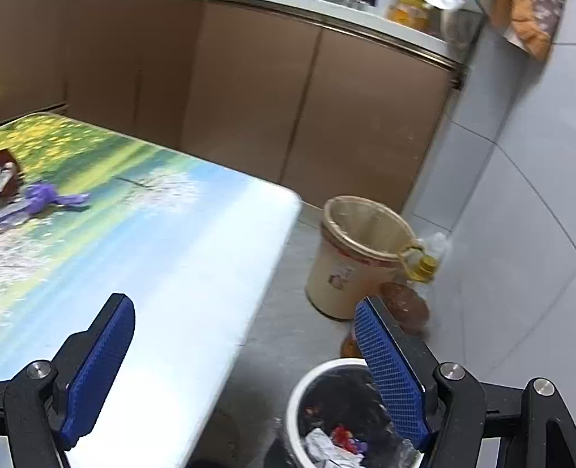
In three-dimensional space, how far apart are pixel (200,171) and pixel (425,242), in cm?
I get 71.9 centimeters.
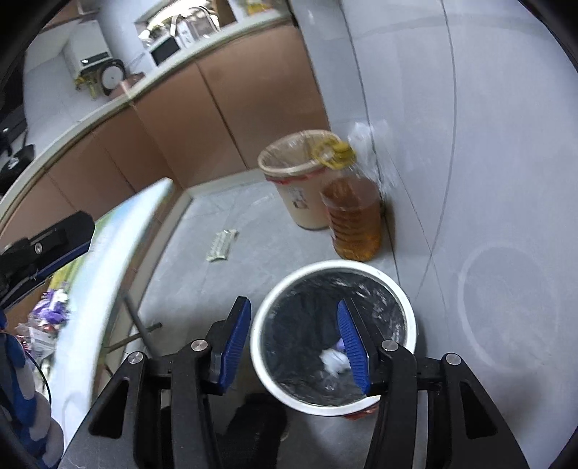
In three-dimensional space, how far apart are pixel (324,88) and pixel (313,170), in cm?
I get 31.9 centimeters.
